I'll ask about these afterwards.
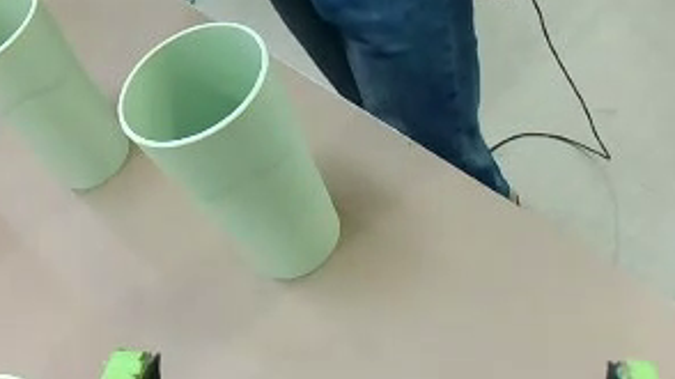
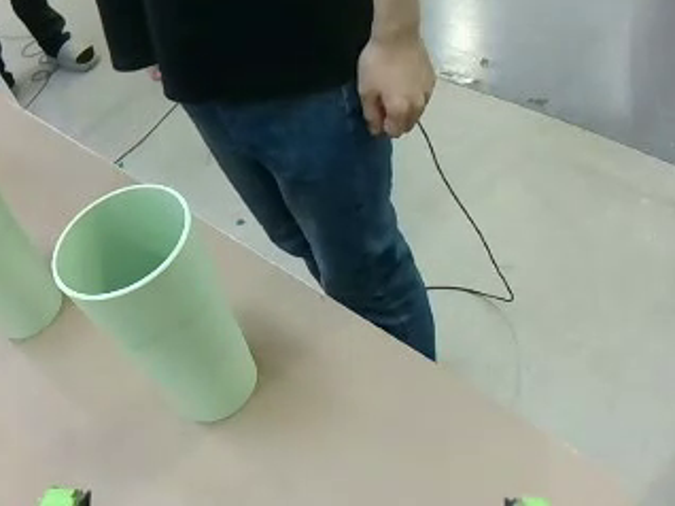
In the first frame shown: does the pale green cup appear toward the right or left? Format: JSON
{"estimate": "left"}
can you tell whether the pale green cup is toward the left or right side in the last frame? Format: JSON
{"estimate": "left"}
